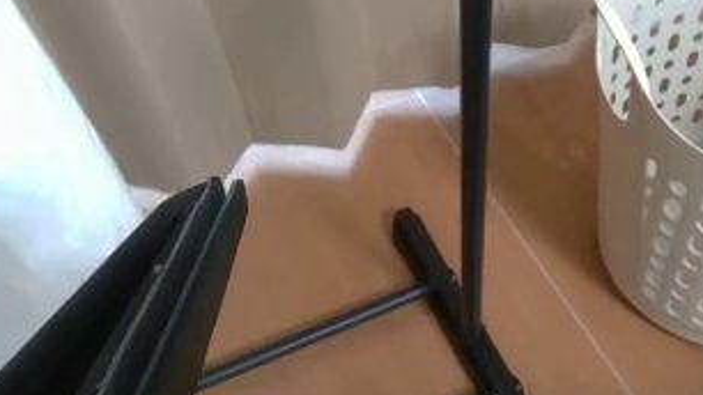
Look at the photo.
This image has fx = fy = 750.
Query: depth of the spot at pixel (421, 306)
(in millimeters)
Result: Maybe 940 millimeters.
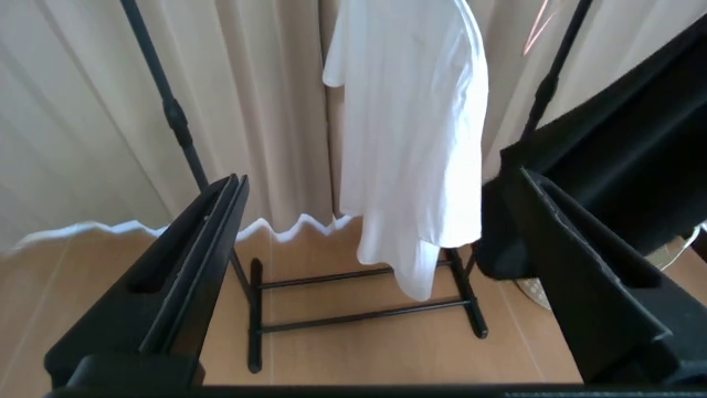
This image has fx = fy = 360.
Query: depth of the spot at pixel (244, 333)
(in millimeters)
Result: Maybe 1246 millimeters.
